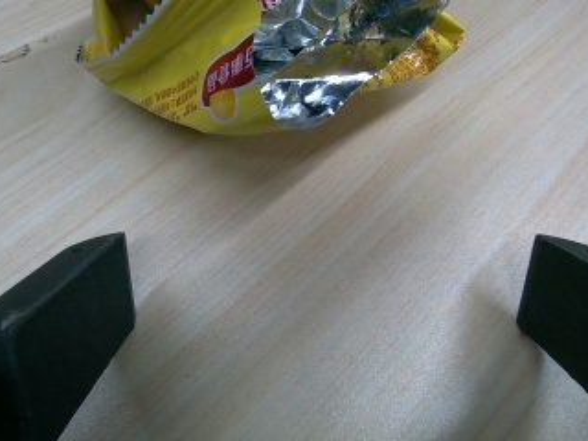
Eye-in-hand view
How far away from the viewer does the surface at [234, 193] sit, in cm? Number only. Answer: 11.3
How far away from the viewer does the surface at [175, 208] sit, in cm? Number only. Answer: 11.1
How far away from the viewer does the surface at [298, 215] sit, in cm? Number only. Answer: 11.0
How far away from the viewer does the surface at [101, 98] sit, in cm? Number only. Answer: 12.8
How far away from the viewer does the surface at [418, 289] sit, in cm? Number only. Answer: 10.1
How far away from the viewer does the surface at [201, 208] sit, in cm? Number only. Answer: 11.1
